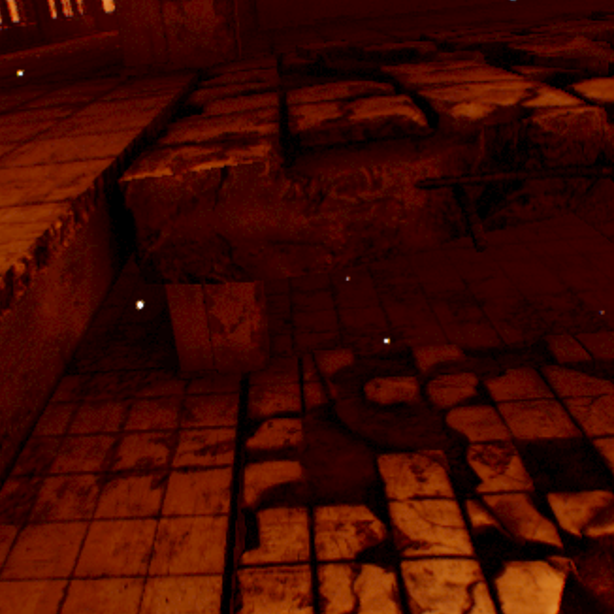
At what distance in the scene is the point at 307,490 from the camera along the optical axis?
486cm

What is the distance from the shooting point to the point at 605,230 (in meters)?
9.37

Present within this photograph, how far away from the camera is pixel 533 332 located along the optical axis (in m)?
6.86

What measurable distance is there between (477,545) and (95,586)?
108 inches

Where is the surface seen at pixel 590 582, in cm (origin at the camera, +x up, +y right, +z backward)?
(-179, 180, -403)

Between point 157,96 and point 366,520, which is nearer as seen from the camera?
point 157,96

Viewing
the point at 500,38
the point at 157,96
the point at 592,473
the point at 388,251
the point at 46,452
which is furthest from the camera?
the point at 46,452

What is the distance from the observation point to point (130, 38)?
16.1 feet

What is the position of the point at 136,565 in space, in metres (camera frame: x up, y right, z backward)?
(-1.88, -1.24, -4.14)

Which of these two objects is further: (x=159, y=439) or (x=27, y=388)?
(x=159, y=439)

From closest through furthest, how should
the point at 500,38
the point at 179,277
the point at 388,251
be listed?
the point at 179,277, the point at 388,251, the point at 500,38

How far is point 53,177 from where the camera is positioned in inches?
80.0

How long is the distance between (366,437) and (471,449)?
88cm

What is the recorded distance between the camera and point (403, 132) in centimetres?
234

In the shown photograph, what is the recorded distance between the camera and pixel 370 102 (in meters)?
2.66

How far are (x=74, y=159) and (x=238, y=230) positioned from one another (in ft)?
2.58

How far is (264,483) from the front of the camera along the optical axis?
192 inches

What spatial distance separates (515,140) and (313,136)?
2.30ft

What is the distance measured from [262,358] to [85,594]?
2985 millimetres

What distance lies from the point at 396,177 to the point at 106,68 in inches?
200

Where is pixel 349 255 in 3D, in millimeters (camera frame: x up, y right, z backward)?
(171, 133, -2106)

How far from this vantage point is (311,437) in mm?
5483

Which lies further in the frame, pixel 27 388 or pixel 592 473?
pixel 592 473
